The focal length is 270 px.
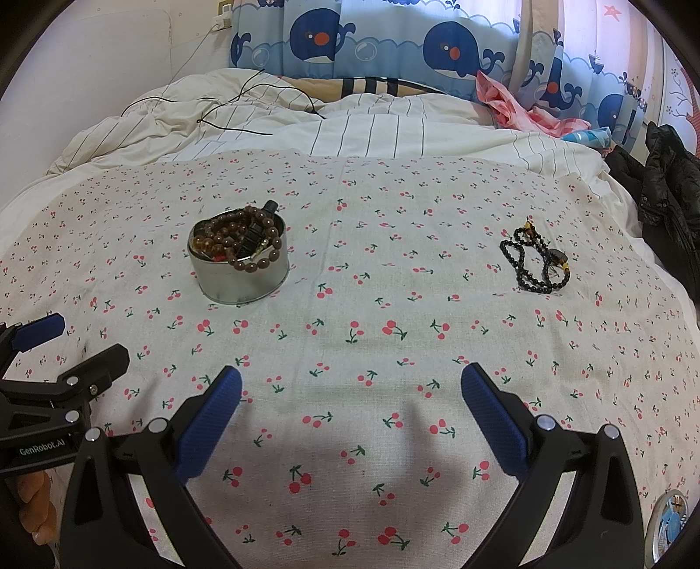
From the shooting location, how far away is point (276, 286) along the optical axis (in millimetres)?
233

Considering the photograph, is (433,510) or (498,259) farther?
(498,259)

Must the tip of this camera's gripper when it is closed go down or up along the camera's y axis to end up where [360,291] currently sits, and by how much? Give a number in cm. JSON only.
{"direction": "up", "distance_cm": 3.8}

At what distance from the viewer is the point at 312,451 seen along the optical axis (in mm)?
138

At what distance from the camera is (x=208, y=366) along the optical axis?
17.6 centimetres

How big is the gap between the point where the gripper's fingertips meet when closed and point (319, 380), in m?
0.05

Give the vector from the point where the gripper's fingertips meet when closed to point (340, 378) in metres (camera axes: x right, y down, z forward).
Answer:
(-0.008, 0.020, 0.043)

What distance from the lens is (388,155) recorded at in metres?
0.47

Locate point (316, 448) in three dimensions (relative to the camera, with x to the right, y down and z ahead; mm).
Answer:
(-21, 92, 139)

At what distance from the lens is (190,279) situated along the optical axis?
0.798 feet

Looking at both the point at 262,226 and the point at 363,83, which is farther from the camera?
the point at 363,83

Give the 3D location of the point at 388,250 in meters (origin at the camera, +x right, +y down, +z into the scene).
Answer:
(0.038, -0.044, 0.268)

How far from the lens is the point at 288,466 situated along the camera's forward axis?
0.430 ft

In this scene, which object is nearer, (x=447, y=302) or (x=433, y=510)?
(x=433, y=510)

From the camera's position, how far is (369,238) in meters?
0.28

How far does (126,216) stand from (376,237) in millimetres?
407

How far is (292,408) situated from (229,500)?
77mm

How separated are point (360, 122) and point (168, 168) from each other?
0.44 meters

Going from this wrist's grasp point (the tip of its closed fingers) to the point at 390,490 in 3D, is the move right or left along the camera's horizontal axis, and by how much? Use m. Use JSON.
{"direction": "right", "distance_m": 0.022}

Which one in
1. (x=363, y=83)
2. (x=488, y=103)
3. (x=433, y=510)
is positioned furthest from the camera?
(x=363, y=83)

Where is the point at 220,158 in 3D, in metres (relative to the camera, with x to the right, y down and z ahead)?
(-0.257, -0.266, 0.438)

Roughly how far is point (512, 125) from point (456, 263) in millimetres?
626

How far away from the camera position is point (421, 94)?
27.70 inches

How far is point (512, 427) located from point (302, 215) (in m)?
0.30

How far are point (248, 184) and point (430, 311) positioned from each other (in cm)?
31.4

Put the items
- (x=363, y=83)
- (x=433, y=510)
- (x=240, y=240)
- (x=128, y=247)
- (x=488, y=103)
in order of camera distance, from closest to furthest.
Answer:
(x=433, y=510), (x=240, y=240), (x=128, y=247), (x=488, y=103), (x=363, y=83)

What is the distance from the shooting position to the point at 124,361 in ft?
0.37
